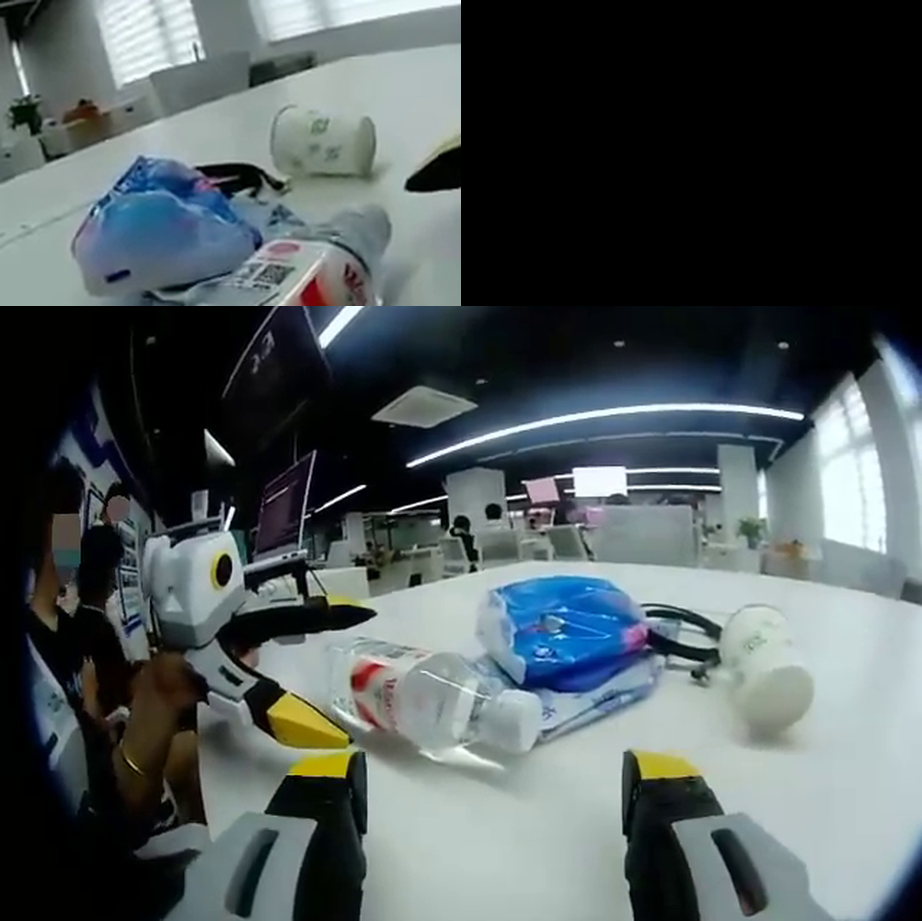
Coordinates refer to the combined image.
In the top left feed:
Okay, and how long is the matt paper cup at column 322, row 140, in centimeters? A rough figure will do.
Around 10 centimeters.
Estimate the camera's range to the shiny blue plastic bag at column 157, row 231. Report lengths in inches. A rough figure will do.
Around 8 inches.
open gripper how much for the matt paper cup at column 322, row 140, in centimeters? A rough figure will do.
Around 6 centimeters.
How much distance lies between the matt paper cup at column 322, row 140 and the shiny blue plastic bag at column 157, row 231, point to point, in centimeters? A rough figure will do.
Around 19 centimeters.
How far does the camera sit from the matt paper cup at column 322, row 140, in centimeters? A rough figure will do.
Around 35 centimeters.
